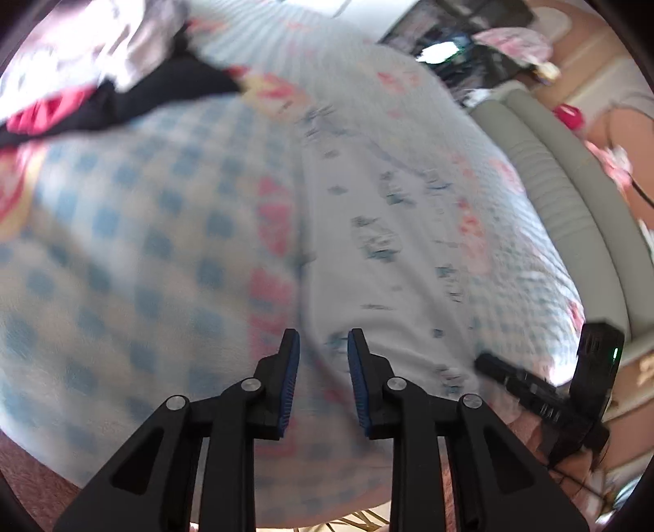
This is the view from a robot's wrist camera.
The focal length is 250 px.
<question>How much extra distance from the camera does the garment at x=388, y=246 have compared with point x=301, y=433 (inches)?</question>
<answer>Around 3.4 inches.</answer>
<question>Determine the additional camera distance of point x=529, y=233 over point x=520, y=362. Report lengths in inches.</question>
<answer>Around 11.0 inches.</answer>
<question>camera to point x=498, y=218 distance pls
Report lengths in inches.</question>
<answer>Around 20.2 inches.</answer>
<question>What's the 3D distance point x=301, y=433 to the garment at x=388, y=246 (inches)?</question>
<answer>Around 6.0 inches.</answer>
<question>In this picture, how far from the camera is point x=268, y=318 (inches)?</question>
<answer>Around 5.2 inches.</answer>
